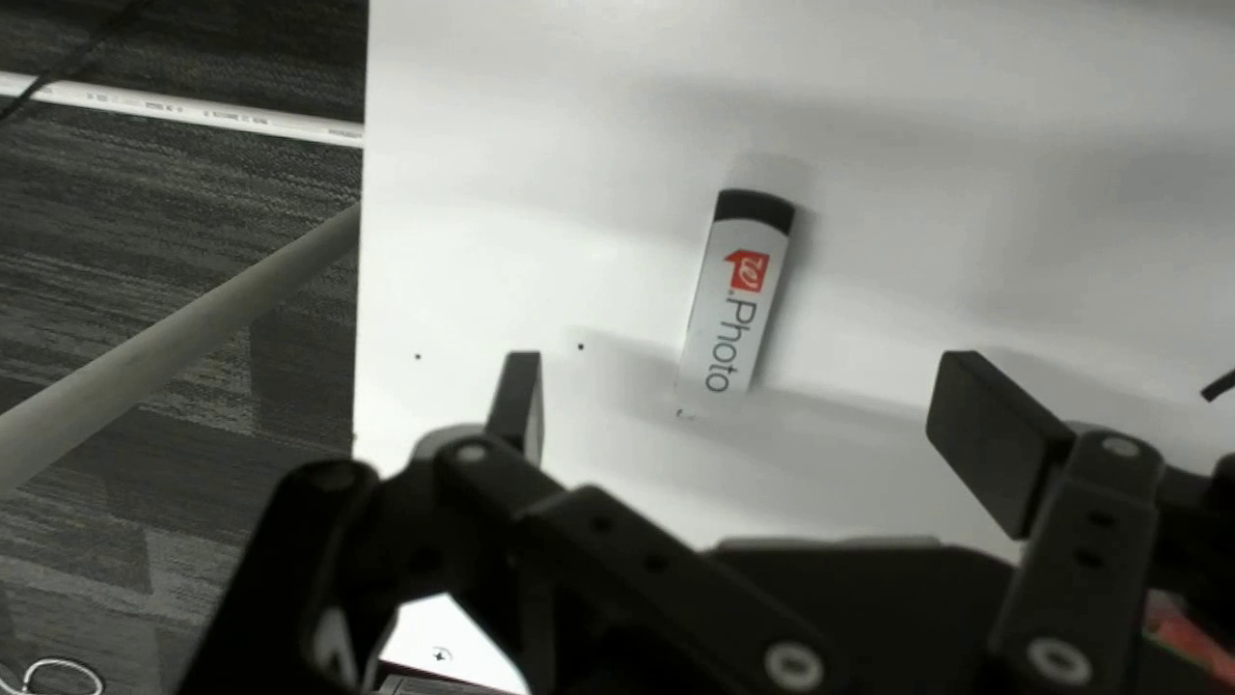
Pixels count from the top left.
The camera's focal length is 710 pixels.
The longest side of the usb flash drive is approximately 5.6 cm.
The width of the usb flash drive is 1.9 cm.
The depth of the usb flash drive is 17.8 cm.
